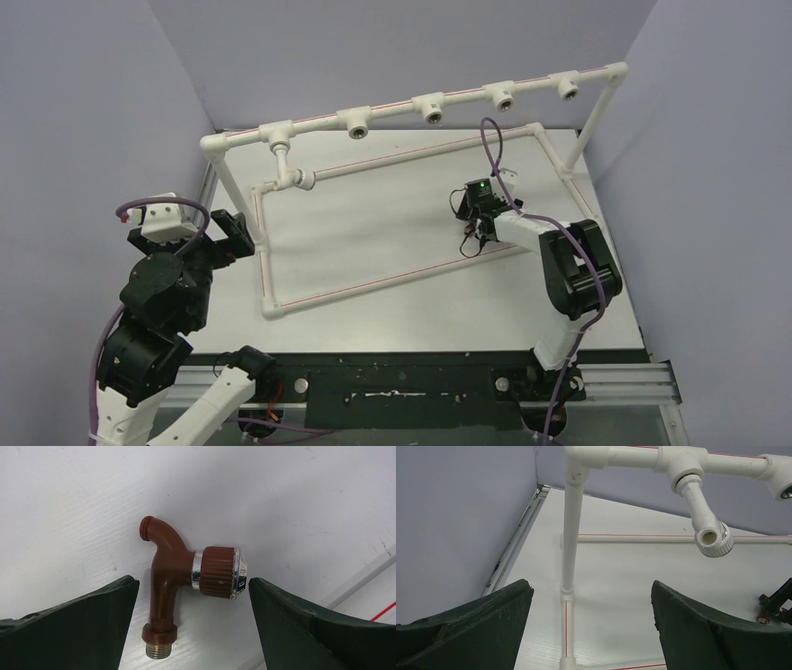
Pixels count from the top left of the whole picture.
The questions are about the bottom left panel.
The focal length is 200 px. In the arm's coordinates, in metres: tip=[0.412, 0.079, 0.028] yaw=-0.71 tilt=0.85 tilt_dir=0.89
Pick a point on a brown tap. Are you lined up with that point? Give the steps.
Brown tap: at (163, 581)
Where the gripper would land if it went straight down: (192, 581)
Error right in the picture ≈ -0.021 m
Error up in the picture ≈ 0.000 m
Picture right, in the arm's axes = (cos(yaw), sin(yaw)) = (cos(-0.71), sin(-0.71)) = (0.758, -0.652)
Picture up, in the arm's axes = (-sin(yaw), cos(yaw)) = (0.652, 0.758)
Move = error right × picture right + error up × picture up = -0.021 × (0.758, -0.652) + 0.000 × (0.652, 0.758) = (-0.016, 0.014) m
Target = tip + move = (0.412, 0.079) + (-0.016, 0.014) = (0.396, 0.093) m
Length of the move = √((-0.016)² + 0.014²) = 0.021 m
Lined up (within 0.02 m)? 0.021 ≥ 0.02, so no
